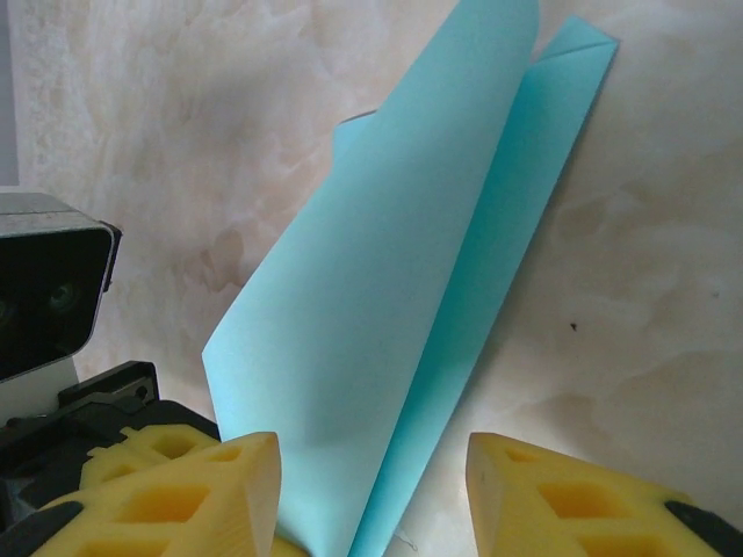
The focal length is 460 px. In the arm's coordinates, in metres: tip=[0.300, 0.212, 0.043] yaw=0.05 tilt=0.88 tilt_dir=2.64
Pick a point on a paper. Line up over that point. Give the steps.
Paper: at (316, 385)
Spot straight below the gripper: (457, 422)
Offset right in the image: about -0.016 m
Offset up in the image: about 0.011 m
Image right, in the arm's axes = (cos(yaw), sin(yaw)) = (cos(0.05), sin(0.05)) = (0.999, 0.050)
Image up, in the arm's axes = (-sin(yaw), cos(yaw)) = (-0.050, 0.999)
Move = offset right * image right + offset up * image up = -0.016 * (0.999, 0.050) + 0.011 * (-0.050, 0.999) = (-0.017, 0.010) m
New position = tip + move = (0.300, 0.212) + (-0.017, 0.010) = (0.283, 0.222) m
Distance to move = sqrt((-0.017)^2 + 0.010^2) = 0.01972 m
Already lined up (within 0.02 m)? 0.01972 < 0.02, so yes
